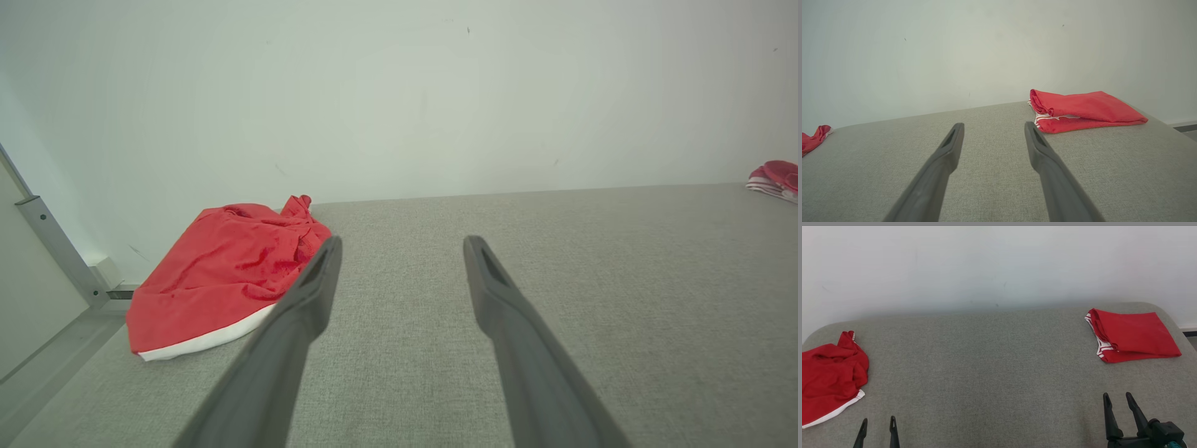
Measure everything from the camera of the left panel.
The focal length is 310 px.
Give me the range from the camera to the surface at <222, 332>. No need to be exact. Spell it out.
Twenty-five centimetres.

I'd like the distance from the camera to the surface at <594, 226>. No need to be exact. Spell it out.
Thirty-five centimetres.

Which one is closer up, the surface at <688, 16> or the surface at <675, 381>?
The surface at <675, 381>.

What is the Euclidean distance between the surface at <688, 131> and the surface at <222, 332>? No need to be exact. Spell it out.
Eighty-four centimetres.

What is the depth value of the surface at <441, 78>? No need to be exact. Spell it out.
Fifty-five centimetres.

